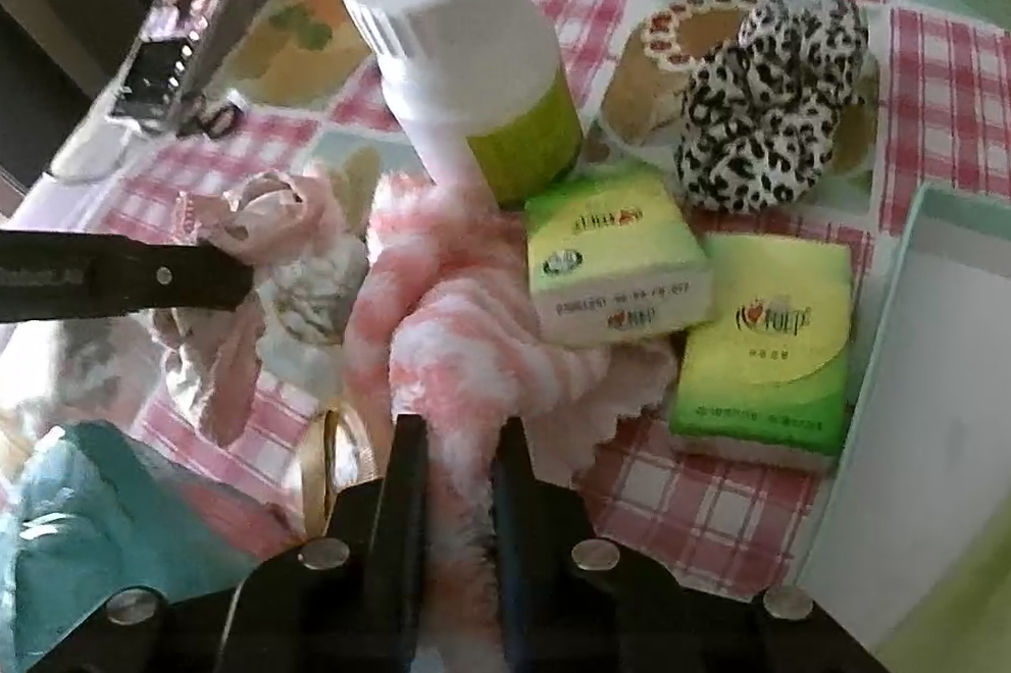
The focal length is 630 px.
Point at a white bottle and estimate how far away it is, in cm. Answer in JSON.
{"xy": [475, 85], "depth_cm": 17.2}
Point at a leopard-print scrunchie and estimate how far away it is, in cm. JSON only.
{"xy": [764, 103], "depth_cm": 19.3}
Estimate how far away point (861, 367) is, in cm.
15.0
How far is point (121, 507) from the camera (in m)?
0.120
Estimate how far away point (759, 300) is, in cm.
15.6
